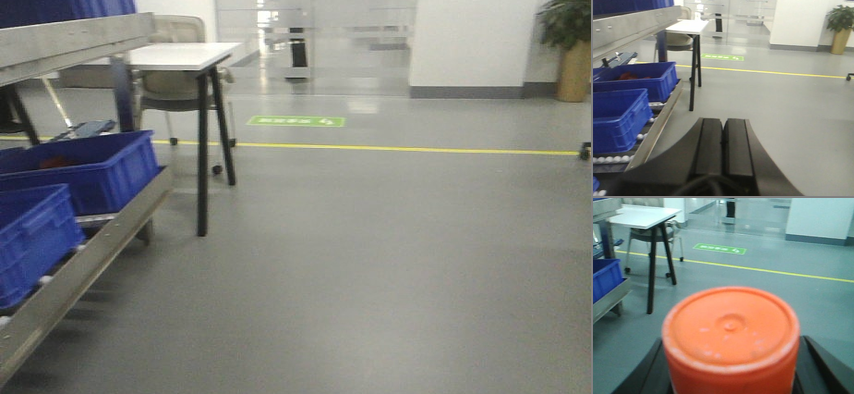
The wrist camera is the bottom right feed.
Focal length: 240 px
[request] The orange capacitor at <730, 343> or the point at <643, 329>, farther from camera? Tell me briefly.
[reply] The point at <643, 329>, it's more distant.
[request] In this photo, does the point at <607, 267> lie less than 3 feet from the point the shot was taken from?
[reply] no
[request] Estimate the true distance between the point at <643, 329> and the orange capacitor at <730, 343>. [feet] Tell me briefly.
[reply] ~6 feet
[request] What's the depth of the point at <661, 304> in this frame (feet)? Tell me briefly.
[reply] Close to 7 feet.
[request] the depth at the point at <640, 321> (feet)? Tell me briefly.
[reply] It's about 6 feet away.
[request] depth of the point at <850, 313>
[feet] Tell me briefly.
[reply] Roughly 7 feet from the viewpoint.
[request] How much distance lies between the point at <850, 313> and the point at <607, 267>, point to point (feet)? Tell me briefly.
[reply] 6 feet
